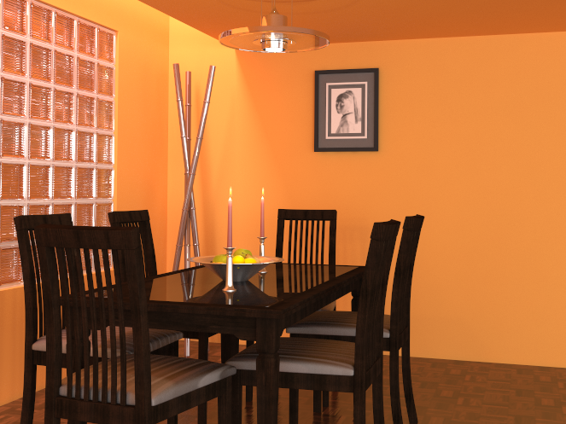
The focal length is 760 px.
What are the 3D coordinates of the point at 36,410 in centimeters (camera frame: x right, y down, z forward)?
(-98, 79, 307)

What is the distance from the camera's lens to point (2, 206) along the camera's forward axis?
3.12m

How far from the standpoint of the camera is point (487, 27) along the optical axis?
3748 millimetres

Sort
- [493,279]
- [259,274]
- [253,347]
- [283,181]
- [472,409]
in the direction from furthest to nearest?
[283,181], [493,279], [472,409], [259,274], [253,347]

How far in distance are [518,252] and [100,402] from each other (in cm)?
266

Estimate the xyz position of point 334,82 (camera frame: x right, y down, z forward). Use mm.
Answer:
(285, -721, 4175)

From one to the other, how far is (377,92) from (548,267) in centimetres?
128

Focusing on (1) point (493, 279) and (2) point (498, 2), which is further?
(1) point (493, 279)

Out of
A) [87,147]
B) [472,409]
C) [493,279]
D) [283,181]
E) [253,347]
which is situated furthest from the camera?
[283,181]

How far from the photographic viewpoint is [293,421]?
2754mm

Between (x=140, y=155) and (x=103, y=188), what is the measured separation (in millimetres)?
393

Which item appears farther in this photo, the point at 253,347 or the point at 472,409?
the point at 472,409

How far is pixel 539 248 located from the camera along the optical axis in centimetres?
388

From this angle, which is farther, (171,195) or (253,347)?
(171,195)

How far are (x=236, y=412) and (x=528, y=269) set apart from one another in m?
2.22

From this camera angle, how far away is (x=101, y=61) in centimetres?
383

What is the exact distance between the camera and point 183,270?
9.60 ft

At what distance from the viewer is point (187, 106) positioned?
168 inches

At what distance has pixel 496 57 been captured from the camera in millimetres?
3920

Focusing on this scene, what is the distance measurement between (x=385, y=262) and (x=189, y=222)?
6.75ft

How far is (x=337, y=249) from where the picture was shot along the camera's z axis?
13.8ft

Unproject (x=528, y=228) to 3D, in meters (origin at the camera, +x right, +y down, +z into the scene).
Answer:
(1.26, 0.08, 3.90)

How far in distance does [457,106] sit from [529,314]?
1.14 m
